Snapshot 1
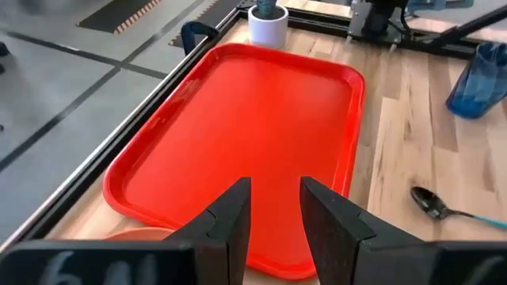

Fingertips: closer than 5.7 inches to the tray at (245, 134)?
No.
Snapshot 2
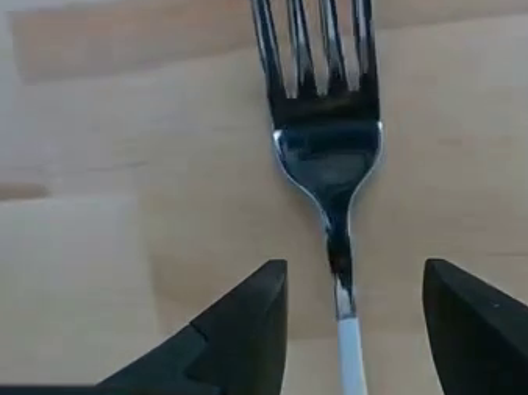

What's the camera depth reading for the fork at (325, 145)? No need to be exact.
Roughly 5 inches.
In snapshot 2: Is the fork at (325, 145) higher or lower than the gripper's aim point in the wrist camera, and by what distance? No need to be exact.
Up: 1 inch.
